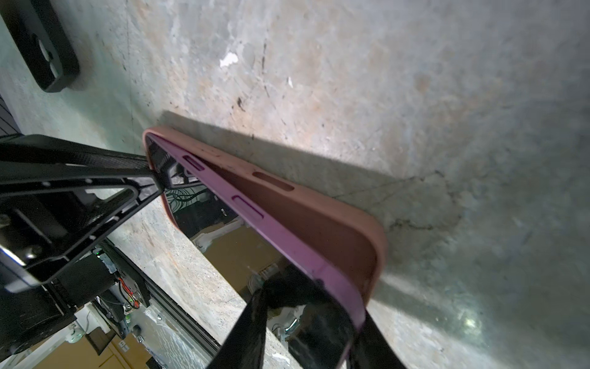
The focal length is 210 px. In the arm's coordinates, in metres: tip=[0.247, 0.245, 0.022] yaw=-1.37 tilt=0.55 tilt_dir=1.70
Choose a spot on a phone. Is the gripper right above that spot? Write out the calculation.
Phone: at (318, 308)
Going straight down, the gripper lands at: (318, 272)
Error right in the picture ~ 0.016 m
Error up in the picture ~ 0.024 m (measured parallel to the ground, though from here the point appears below the landing spot)
Picture right, in the arm's axes = (cos(yaw), sin(yaw)) = (cos(-1.37), sin(-1.37)) = (0.199, -0.980)
Picture up, in the arm's axes = (-sin(yaw), cos(yaw)) = (0.980, 0.199)
Move = error right * picture right + error up * picture up = 0.016 * (0.199, -0.980) + 0.024 * (0.980, 0.199) = (0.027, -0.011) m
New position = tip + move = (0.247, 0.245) + (0.027, -0.011) = (0.274, 0.234) m
Distance to move = sqrt(0.027**2 + (-0.011)**2) = 0.029 m
Lined up (within 0.02 m)? 0.029 >= 0.02, so no
